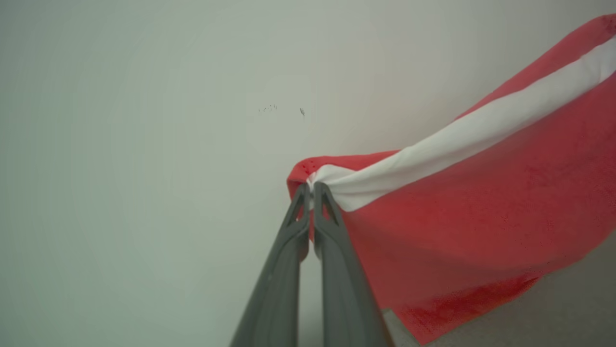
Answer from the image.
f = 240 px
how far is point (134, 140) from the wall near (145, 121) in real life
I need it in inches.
~0.9 inches
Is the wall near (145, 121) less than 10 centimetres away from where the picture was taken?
No
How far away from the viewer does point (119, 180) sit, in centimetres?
Looks like 25.0 centimetres.
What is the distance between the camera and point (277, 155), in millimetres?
298 millimetres, roughly.
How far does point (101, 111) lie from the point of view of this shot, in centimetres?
I'd say 22.6 centimetres.
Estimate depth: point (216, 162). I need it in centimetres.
Maybe 27.8 centimetres.
